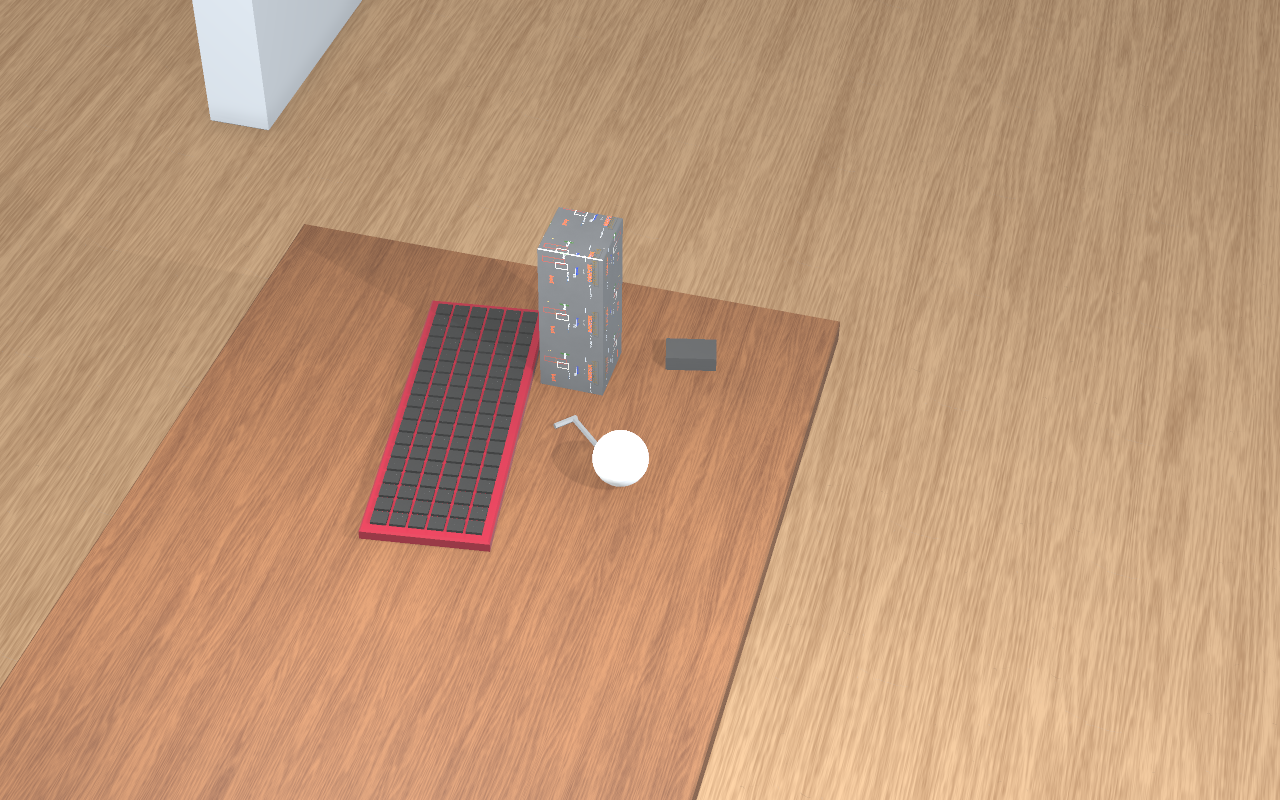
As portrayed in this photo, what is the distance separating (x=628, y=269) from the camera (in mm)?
3287

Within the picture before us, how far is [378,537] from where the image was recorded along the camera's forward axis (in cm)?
197.3

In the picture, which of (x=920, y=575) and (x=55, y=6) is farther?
(x=55, y=6)

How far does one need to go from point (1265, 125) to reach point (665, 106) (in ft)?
3.528

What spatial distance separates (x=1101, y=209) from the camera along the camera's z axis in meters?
3.426

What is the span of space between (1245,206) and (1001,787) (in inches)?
53.19

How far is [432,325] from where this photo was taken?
2.195 meters

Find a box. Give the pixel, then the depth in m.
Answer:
(580, 300), 2.060 m

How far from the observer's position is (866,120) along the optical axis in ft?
11.854

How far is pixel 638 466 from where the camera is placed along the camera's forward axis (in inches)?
79.05

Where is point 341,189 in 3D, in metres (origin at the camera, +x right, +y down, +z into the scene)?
(-0.508, -0.358, 3.438)

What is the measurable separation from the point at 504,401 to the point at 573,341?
0.314 feet

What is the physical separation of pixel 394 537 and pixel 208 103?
1793 mm

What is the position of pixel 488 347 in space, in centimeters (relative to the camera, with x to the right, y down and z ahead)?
(-16.3, -5.6, 216.9)

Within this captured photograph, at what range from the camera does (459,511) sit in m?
1.986

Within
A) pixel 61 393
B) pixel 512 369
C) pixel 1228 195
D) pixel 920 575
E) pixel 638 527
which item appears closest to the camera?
pixel 638 527

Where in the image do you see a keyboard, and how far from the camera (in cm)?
(455, 428), 207.4 cm

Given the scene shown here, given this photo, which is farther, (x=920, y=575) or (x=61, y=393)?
(x=61, y=393)

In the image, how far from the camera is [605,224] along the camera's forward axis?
2.061m
